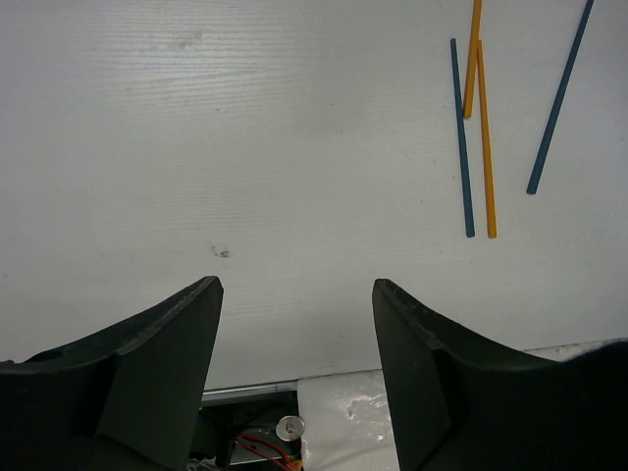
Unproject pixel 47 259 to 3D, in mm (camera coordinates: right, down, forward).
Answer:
(-237, 16, 342)

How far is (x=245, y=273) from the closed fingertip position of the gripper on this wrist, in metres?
0.223

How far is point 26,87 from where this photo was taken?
31.6cm

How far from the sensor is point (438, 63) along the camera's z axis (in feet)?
1.151

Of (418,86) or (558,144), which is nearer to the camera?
(418,86)

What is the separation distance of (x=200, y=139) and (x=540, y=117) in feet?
1.066

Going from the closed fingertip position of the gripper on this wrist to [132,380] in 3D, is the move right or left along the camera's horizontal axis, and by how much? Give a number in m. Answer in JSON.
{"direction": "left", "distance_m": 0.030}

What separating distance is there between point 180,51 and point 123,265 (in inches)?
7.71

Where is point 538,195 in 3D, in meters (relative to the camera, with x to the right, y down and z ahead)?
(0.231, -0.047, 0.385)

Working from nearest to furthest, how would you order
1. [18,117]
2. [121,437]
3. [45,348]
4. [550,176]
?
[121,437], [18,117], [45,348], [550,176]

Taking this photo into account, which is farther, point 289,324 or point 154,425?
point 289,324

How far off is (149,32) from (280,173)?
159 mm

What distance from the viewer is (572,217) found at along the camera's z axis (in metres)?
0.393

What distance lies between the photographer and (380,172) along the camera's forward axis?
1.190ft

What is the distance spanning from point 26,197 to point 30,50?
0.399 feet

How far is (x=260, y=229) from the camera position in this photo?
360 mm

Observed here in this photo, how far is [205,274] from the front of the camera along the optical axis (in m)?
0.361

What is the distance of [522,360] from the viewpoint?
69mm

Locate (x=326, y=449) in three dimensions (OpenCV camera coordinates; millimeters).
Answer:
(17, 222, 407)

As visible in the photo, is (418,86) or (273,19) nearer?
(273,19)

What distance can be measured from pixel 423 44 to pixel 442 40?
0.018 meters

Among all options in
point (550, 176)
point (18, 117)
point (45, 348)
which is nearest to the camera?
point (18, 117)

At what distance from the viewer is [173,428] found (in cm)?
9.9

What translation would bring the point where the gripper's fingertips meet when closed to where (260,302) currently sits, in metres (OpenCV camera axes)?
(-0.042, 0.042, 0.223)

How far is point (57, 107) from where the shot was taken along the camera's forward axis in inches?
12.64

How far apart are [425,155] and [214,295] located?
28.6 centimetres

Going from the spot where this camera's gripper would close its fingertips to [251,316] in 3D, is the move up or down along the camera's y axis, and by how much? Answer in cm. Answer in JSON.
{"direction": "down", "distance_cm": 5.6}
